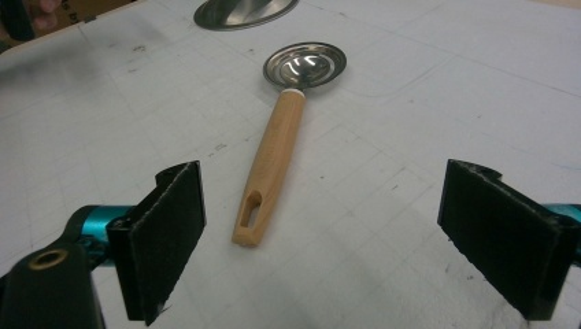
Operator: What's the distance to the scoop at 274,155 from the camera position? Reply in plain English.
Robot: The distance between the camera and the scoop at 274,155 comes out to 18.8 centimetres.
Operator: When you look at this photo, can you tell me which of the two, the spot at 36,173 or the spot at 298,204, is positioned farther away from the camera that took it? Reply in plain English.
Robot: Of the spot at 36,173 and the spot at 298,204, the one with the larger depth is the spot at 36,173.
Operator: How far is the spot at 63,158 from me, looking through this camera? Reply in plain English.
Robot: From the lens, the spot at 63,158 is about 24.6 centimetres away.
